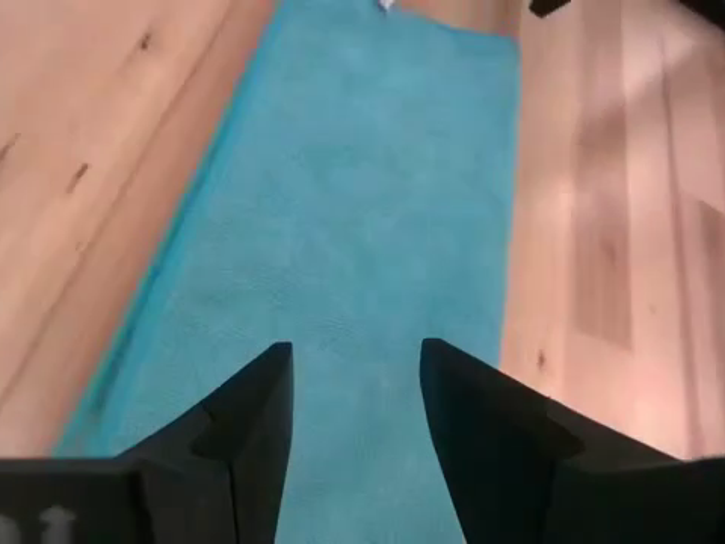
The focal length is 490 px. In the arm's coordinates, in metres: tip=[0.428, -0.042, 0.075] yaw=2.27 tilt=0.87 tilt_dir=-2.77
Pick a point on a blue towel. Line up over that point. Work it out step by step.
Blue towel: pixel (333, 254)
Going straight down, the gripper lands at: (262, 422)
Gap right in the picture ≈ 0.028 m
Gap up in the picture ≈ 0.072 m
Picture right, in the arm's axes = (cos(yaw), sin(yaw)) = (cos(2.27), sin(2.27)) = (-0.644, 0.765)
Picture up, in the arm's axes = (-sin(yaw), cos(yaw)) = (-0.765, -0.644)
Move = gap right * picture right + gap up * picture up = 0.028 * (-0.644, 0.765) + 0.072 * (-0.765, -0.644) = (-0.073, -0.025) m
Target = tip + move = (0.428, -0.042) + (-0.073, -0.025) = (0.355, -0.067) m
Length of the move = sqrt((-0.073)^2 + (-0.025)^2) = 0.077 m
Lined up before moving (within 0.02 m)? 0.077 >= 0.02, so no
